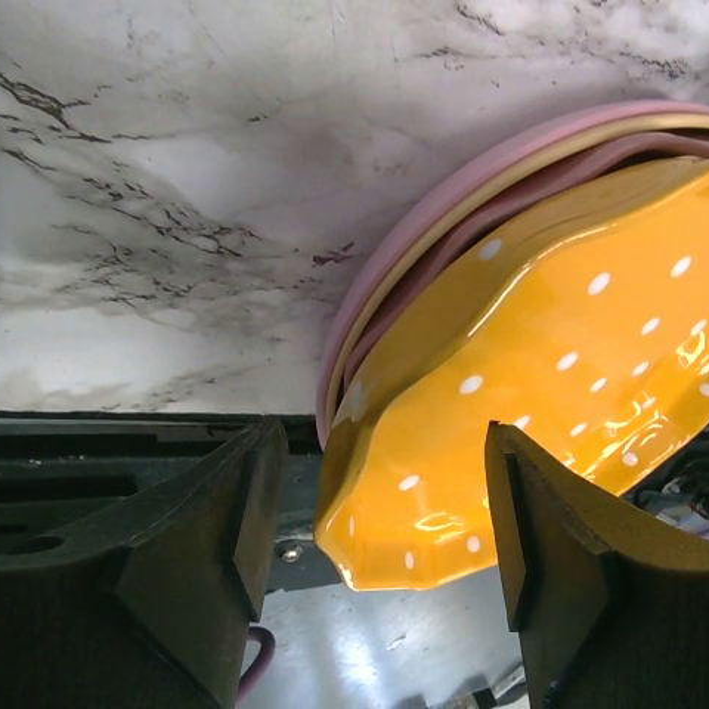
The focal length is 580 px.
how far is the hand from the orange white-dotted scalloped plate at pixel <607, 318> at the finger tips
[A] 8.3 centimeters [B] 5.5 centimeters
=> A
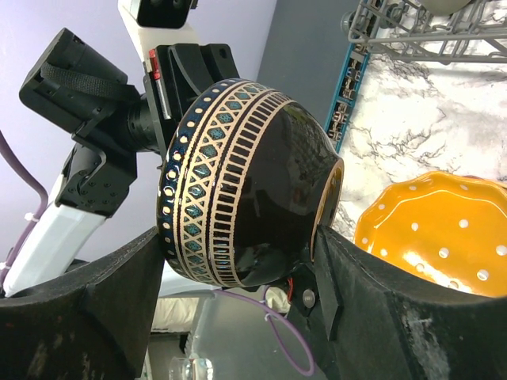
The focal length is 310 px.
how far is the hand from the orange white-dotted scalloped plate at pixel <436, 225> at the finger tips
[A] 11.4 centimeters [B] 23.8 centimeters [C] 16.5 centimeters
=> B
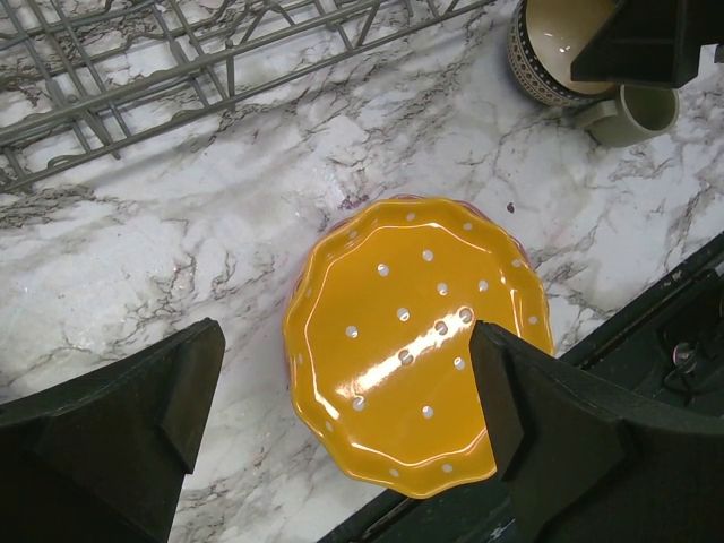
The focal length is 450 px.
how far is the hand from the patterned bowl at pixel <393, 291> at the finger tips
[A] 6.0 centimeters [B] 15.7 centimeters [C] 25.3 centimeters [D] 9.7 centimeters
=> B
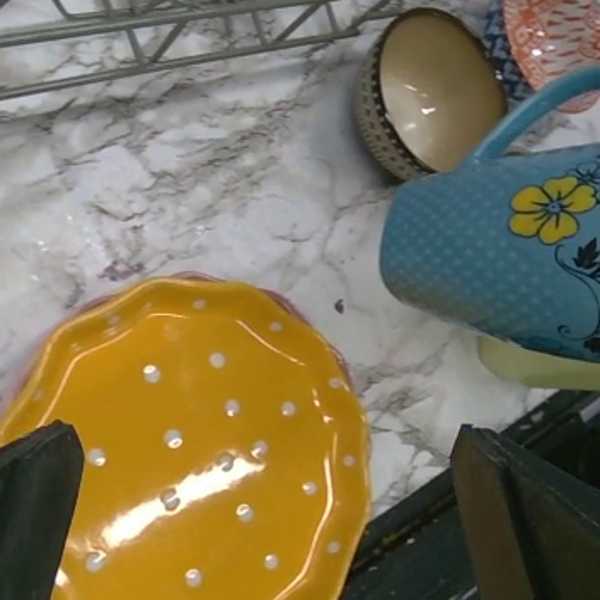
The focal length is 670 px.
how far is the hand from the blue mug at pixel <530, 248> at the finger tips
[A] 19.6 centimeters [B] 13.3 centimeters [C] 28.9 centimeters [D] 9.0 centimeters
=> B
